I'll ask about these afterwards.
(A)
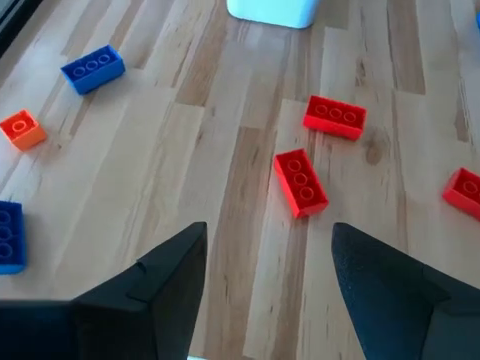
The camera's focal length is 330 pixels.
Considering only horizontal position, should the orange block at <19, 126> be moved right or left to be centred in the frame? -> right
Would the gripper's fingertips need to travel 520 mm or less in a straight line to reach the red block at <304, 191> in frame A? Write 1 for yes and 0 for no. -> 1
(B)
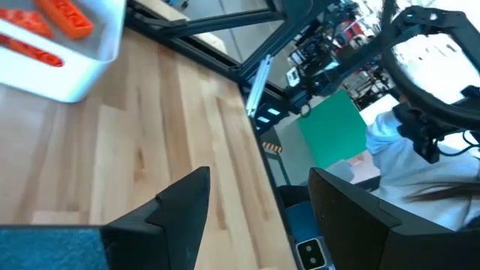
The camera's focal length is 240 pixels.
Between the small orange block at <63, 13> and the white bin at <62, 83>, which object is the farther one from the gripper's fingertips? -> small orange block
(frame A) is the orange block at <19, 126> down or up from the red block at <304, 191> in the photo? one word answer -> up
